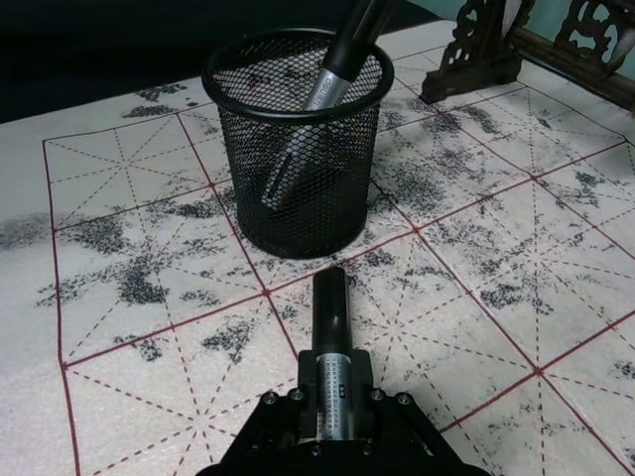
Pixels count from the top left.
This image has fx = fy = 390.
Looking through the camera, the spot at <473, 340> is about 194 mm away.
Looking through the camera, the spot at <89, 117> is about 322 mm away.
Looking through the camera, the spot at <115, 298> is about 208 mm away.
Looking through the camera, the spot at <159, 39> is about 421 mm away.
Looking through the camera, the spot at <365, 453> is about 108 mm away.
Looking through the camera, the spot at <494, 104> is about 333 mm away.
